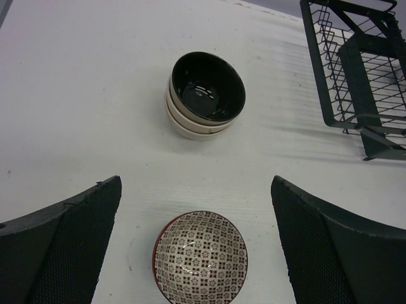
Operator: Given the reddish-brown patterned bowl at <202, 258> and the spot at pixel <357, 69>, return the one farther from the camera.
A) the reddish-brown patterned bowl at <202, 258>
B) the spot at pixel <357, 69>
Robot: B
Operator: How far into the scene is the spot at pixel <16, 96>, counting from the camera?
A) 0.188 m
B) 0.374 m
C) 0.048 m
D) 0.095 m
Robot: B
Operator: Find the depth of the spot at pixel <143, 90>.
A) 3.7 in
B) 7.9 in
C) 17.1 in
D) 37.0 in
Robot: C
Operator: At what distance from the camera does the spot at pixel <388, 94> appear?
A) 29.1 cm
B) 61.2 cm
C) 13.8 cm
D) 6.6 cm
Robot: B
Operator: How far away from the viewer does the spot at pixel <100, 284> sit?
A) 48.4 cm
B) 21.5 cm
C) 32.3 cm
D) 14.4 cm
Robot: C
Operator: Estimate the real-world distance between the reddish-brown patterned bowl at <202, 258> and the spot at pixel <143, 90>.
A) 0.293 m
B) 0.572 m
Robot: A
